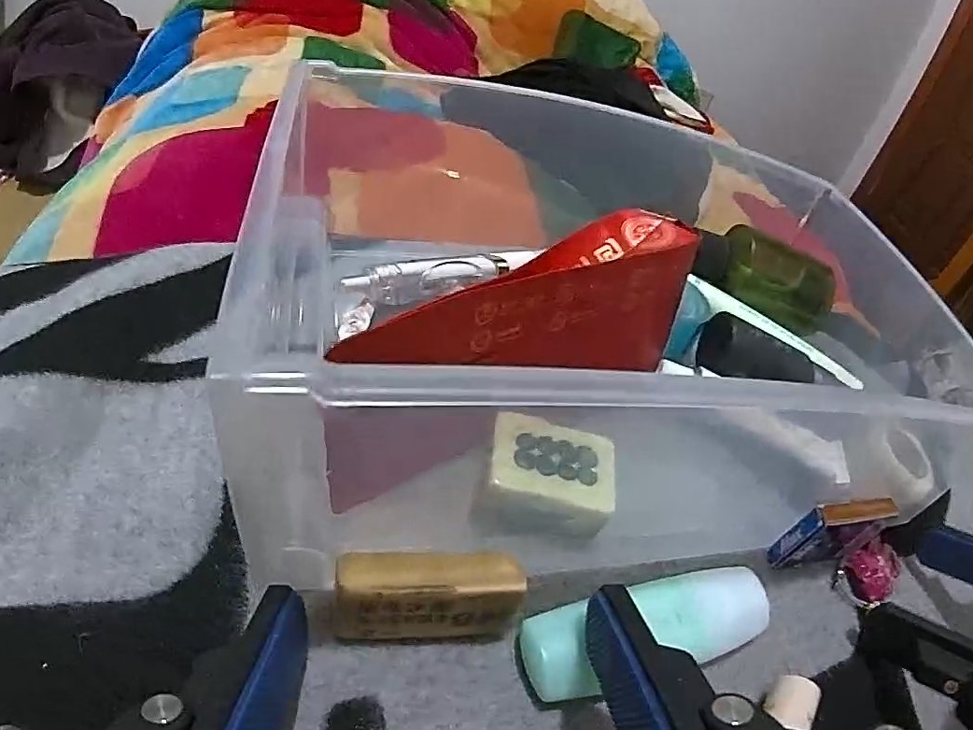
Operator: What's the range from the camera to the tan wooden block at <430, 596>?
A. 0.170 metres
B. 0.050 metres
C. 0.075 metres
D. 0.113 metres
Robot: D
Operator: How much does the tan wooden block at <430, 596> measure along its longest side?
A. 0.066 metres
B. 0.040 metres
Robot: B
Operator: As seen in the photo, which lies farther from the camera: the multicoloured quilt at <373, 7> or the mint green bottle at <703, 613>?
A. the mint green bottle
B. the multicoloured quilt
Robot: B
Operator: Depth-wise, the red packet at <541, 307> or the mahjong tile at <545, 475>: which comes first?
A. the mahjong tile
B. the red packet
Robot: A
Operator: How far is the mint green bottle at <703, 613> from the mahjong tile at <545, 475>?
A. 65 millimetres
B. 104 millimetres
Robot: A
